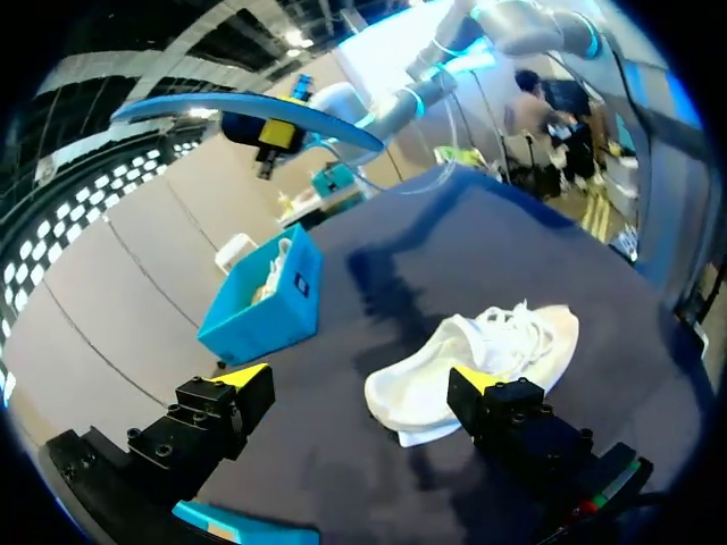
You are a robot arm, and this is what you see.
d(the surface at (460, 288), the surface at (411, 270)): 13.5 centimetres.
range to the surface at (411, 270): 52.7 centimetres.
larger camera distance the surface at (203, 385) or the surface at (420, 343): The surface at (420, 343).
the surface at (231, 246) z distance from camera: 216.7 centimetres.
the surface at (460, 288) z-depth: 41.9 centimetres.
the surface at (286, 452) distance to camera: 32.0 centimetres.
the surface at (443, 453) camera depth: 22.9 centimetres.
